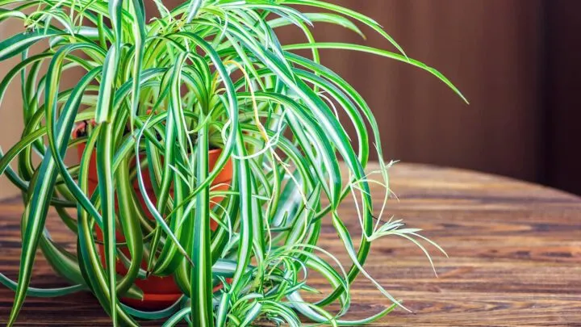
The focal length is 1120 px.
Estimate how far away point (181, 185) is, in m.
0.867
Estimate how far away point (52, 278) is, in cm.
106.1
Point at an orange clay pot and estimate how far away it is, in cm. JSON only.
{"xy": [152, 284], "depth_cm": 96.4}
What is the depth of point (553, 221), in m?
1.274
